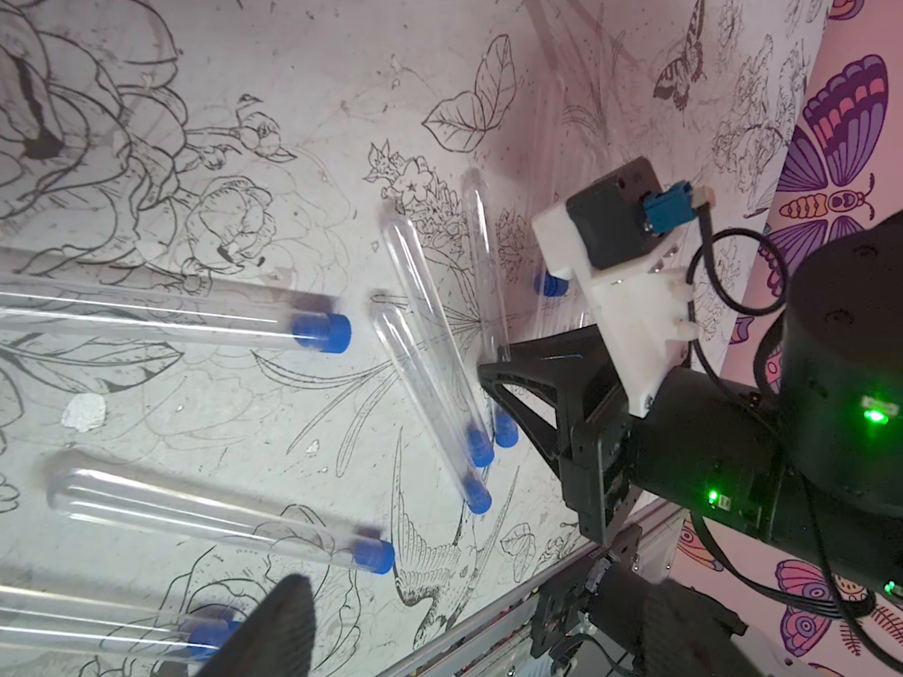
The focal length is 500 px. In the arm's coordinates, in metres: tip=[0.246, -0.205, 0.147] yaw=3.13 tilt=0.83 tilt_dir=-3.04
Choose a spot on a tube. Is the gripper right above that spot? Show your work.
Tube: pixel (98, 496)
Going straight down, the gripper lands at: (202, 368)
Error right in the picture ≈ -0.039 m
Error up in the picture ≈ -0.029 m
Picture right, in the arm's axes = (cos(yaw), sin(yaw)) = (cos(3.13), sin(3.13)) = (-1.000, 0.012)
Picture up, in the arm's axes = (-sin(yaw), cos(yaw)) = (-0.012, -1.000)
Move = error right · picture right + error up · picture up = -0.039 · (-1.000, 0.012) + (-0.029) · (-0.012, -1.000) = (0.039, 0.029) m
Goal = tip + move = (0.246, -0.205) + (0.039, 0.029) = (0.285, -0.176) m
Length of the move = √(0.039² + 0.029²) = 0.049 m
Lined up (within 0.02 m)? 0.049 ≥ 0.02, so no
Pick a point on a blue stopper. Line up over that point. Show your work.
Blue stopper: pixel (371, 552)
Going straight down, the gripper lands at: (202, 368)
Error right in the picture ≈ 0.055 m
Error up in the picture ≈ -0.117 m
Picture right, in the arm's axes = (cos(yaw), sin(yaw)) = (cos(3.13), sin(3.13)) = (-1.000, 0.012)
Picture up, in the arm's axes = (-sin(yaw), cos(yaw)) = (-0.012, -1.000)
Move = error right · picture right + error up · picture up = 0.055 · (-1.000, 0.012) + (-0.117) · (-0.012, -1.000) = (-0.054, 0.118) m
Goal = tip + move = (0.246, -0.205) + (-0.054, 0.118) = (0.192, -0.087) m
Length of the move = √((-0.054)² + 0.118²) = 0.130 m
Lined up before moving (within 0.02 m)? 0.130 ≥ 0.02, so no
